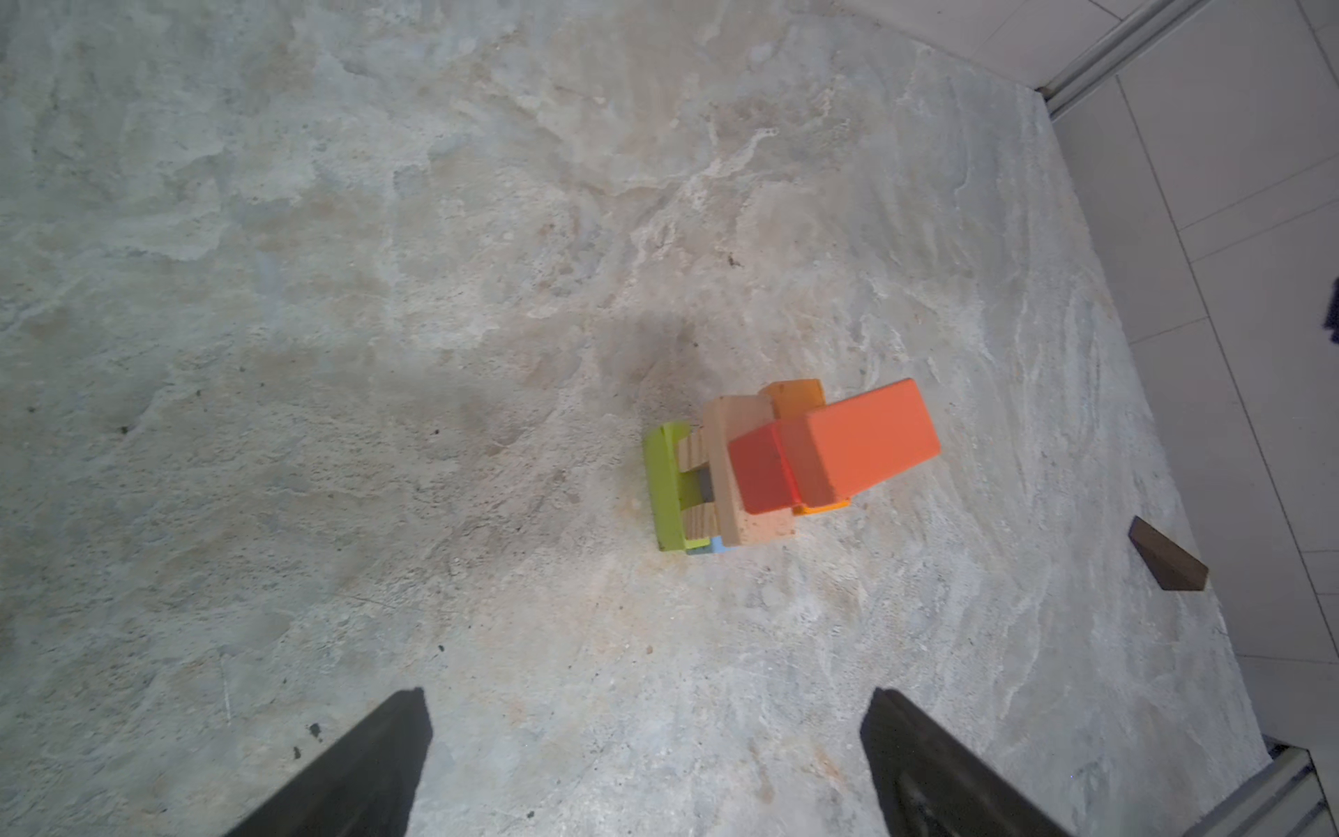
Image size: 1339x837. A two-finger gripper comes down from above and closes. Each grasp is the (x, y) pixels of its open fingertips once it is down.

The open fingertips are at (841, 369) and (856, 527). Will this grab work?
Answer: Yes

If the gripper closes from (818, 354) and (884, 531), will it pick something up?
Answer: Yes

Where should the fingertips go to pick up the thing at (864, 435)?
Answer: [[778, 369], [853, 543]]

